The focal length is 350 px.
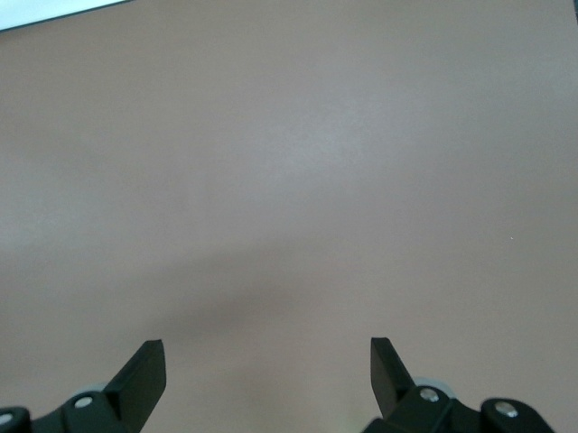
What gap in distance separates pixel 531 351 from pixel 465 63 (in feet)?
1.831

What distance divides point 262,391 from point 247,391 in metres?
0.029

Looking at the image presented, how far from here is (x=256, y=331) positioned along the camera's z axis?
65.4 cm

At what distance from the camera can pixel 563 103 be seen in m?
0.626

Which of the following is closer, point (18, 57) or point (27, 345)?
point (18, 57)

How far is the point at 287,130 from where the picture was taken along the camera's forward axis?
0.623 metres

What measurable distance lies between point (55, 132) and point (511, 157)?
2.696 feet

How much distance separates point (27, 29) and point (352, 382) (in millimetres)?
864

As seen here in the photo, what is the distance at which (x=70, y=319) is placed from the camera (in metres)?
0.643

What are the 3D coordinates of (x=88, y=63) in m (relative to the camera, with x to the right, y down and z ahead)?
(-0.354, -0.271, 0.606)

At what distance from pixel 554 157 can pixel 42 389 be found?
1049mm

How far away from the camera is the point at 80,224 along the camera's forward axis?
62.7 centimetres

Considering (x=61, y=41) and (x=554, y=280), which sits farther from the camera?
(x=554, y=280)

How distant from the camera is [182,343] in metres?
0.652

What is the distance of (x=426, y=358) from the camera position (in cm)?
66.6

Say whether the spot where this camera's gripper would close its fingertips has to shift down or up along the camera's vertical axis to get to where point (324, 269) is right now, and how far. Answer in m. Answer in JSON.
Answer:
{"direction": "down", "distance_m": 0.035}

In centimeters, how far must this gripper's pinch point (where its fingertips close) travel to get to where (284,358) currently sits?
53.8

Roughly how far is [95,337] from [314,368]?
41.6 cm

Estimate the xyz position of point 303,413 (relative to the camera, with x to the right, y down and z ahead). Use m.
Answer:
(0.024, 0.380, 0.673)

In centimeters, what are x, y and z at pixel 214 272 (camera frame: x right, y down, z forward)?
(-14.1, 10.1, 64.1)

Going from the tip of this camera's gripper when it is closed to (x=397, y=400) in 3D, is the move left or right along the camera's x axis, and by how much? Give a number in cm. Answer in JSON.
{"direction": "right", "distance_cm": 4.6}

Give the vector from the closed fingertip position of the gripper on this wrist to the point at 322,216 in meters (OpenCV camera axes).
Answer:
(0.068, -0.063, 0.474)

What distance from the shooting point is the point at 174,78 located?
2.003 feet

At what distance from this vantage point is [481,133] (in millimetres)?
628
